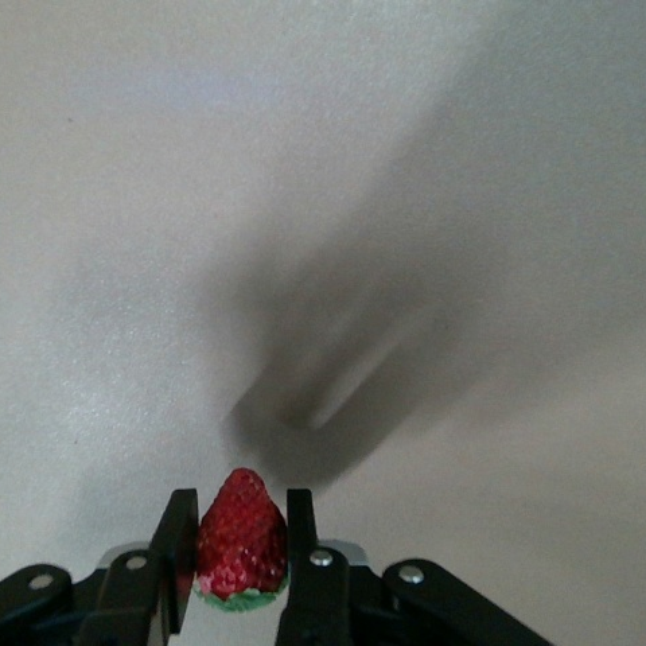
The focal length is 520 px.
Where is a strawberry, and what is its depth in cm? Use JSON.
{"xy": [241, 548], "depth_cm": 13.6}
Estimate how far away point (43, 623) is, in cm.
10.2
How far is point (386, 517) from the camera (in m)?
0.18
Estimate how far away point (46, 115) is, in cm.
14.5
